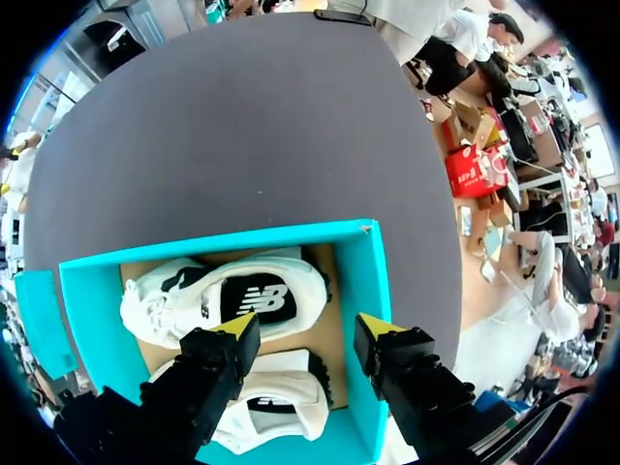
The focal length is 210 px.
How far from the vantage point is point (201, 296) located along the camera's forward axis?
15.8 cm

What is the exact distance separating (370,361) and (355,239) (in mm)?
108

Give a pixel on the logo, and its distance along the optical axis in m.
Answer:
(275, 298), 0.211 m

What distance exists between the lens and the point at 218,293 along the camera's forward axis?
158mm

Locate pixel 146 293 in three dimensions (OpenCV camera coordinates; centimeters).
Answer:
(-18.3, 6.3, 17.3)

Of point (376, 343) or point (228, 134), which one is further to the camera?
point (228, 134)

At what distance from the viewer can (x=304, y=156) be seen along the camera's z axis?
27.9cm

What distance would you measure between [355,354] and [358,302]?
0.087 meters

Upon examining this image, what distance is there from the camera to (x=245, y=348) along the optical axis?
84mm

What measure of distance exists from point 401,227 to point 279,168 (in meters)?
0.199

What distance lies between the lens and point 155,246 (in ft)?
0.397

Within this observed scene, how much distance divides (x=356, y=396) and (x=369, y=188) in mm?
297

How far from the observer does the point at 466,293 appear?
3.648 ft

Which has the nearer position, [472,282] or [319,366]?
[319,366]

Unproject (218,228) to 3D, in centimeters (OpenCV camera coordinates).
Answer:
(-12.3, -1.2, 26.2)

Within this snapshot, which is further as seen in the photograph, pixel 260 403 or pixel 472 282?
pixel 472 282

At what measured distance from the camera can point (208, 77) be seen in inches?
10.80

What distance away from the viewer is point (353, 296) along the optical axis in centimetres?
20.2
